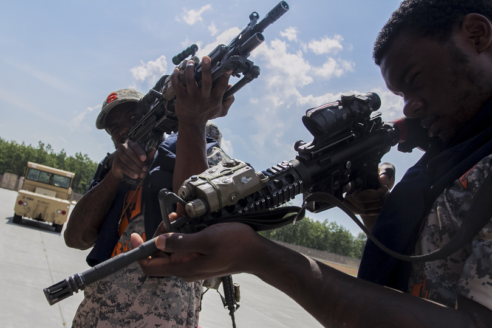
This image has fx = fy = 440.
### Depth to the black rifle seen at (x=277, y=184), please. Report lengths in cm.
~63 centimeters

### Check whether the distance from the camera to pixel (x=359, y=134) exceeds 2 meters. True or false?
false

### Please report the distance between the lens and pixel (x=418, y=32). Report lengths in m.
~0.60 meters

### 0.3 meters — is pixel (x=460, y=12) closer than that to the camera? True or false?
false

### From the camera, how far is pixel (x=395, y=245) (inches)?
~23 inches

